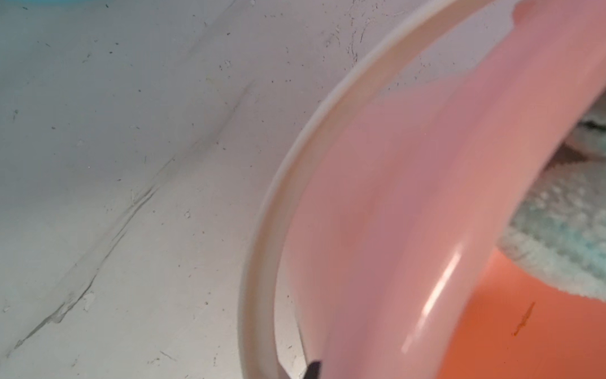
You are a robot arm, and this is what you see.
need distance the surface at [579, 267] to the surface at [116, 371]
I need it in centimetres. No need to be exact. Write numbers in words.
Twenty-eight centimetres.
Please tell me the depth of the surface at [139, 353] as seen from the camera. I need it in centimetres. No need to be exact. Write numbers in words.
Twenty-eight centimetres.
The surface at [579, 267] nearer to the lens than the surface at [116, 371]?
Yes.
